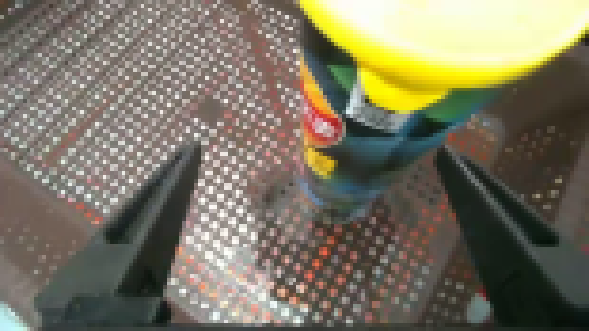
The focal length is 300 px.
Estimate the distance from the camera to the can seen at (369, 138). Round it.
11 cm
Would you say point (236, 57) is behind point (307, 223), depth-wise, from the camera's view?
yes
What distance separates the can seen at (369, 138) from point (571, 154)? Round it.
20 cm
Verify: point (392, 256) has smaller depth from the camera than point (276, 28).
yes
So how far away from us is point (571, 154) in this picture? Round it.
21 cm
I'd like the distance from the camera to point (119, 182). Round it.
27 cm
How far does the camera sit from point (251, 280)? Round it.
25 cm
